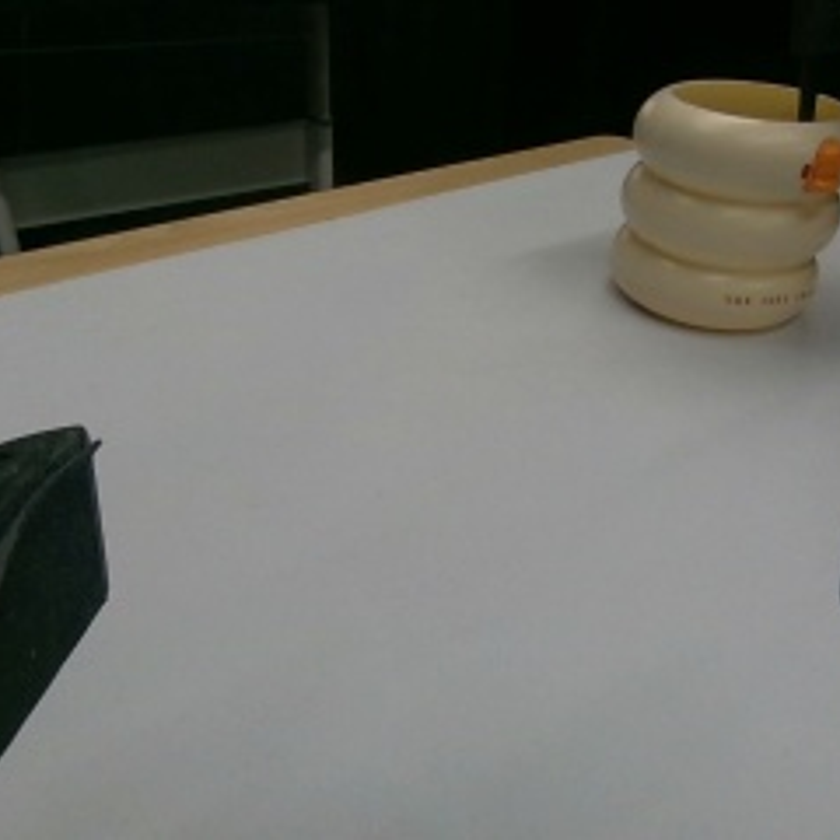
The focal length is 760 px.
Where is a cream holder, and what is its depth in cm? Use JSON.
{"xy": [733, 208], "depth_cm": 33.3}
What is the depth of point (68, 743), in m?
0.185
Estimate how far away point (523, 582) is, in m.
0.234
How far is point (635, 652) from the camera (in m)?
0.214
